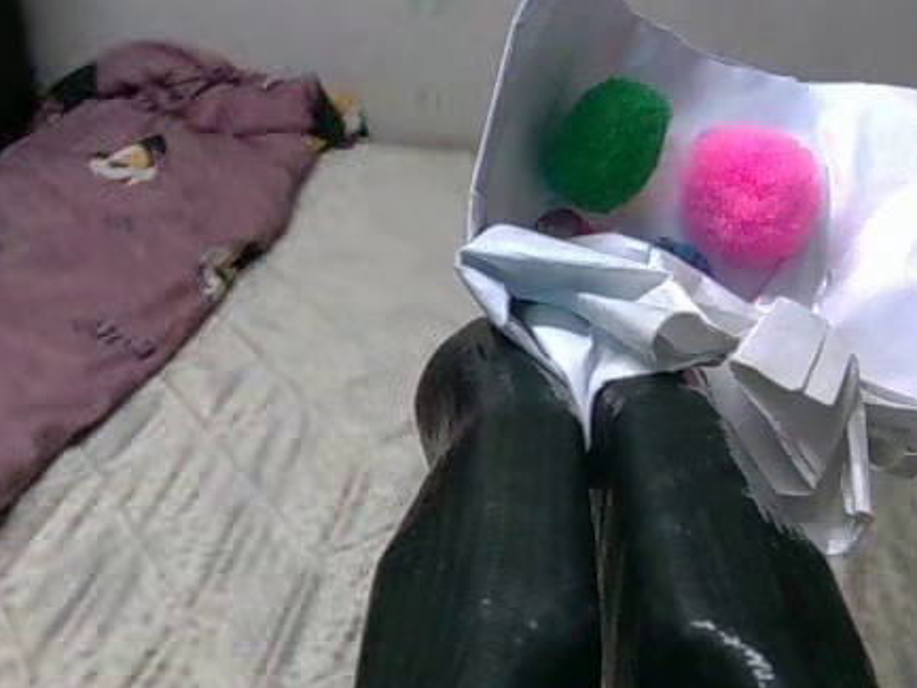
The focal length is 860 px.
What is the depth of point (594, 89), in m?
0.13
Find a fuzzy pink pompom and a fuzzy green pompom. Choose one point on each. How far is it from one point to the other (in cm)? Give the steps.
Fuzzy pink pompom: at (752, 195), depth ≈ 13.4 cm
Fuzzy green pompom: at (608, 145), depth ≈ 12.6 cm
Gap in the image plane ≈ 2.4 cm
Depth gap = 13.4 − 12.6 = 0.8 cm
Total distance = √(gap in the image plane² + depth gap²) = √(2.4² + 0.8²) = 2.5 cm
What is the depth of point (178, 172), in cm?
115.7
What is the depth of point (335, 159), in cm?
133.1
